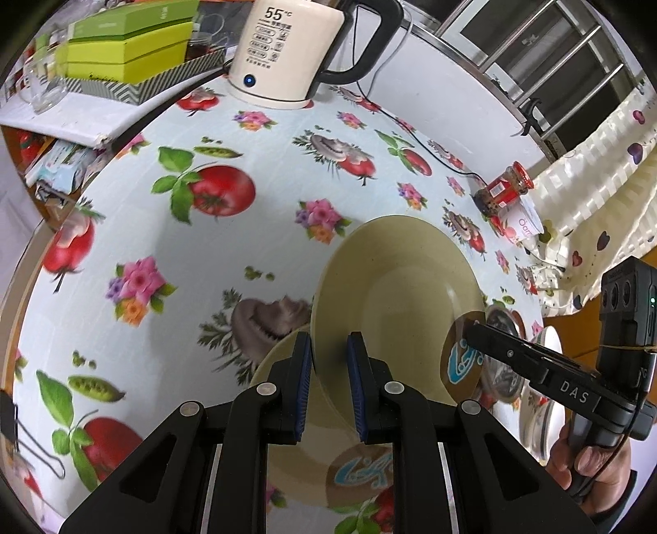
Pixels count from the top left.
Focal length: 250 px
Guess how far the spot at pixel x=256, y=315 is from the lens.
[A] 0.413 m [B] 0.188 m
[B] 0.188 m
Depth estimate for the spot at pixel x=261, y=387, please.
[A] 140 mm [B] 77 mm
[B] 77 mm
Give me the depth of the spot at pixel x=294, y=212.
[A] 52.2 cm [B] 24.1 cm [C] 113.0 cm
[B] 24.1 cm
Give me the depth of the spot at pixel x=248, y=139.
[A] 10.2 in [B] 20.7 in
[A] 10.2 in
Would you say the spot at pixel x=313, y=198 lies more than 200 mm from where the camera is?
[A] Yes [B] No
[A] Yes
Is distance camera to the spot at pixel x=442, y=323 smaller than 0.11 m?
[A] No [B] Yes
[A] No
